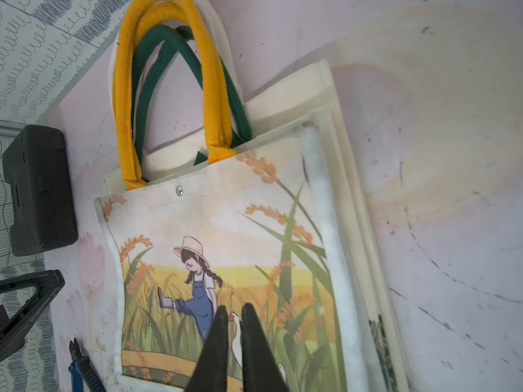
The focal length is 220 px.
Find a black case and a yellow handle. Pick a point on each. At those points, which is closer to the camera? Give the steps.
Black case: pixel (43, 229), depth ~ 40.6 cm
Yellow handle: pixel (142, 17), depth ~ 23.2 cm
Compare the depths: 23.2 < 40.6
Closer to the camera: yellow handle
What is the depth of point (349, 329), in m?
0.152
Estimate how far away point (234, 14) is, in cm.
23.5
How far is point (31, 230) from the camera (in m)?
0.419
